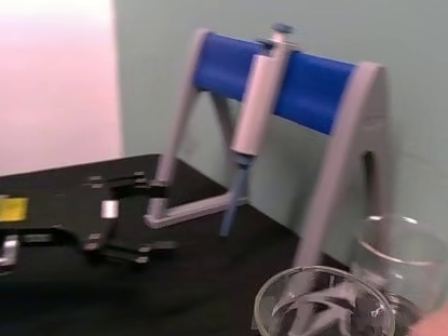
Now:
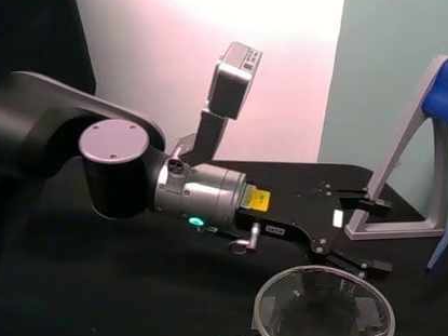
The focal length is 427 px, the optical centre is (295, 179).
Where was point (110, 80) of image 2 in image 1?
out of view
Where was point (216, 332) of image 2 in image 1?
out of view
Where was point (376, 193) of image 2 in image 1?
[165, 176]
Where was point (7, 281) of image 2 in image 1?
out of view
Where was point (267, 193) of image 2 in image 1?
[23, 201]
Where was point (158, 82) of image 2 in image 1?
out of view
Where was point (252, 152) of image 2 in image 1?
[41, 161]
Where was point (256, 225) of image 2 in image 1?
[11, 238]
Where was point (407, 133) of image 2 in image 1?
[185, 110]
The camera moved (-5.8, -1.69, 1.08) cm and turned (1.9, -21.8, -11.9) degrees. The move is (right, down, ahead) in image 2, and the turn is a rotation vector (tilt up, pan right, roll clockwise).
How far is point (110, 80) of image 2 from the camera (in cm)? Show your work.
Match in image 1: out of view, so can't triangulate
Depth ≈ 100.0 cm
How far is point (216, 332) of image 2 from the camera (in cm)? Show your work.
Match in image 1: out of view, so can't triangulate
Depth ≈ 41.6 cm
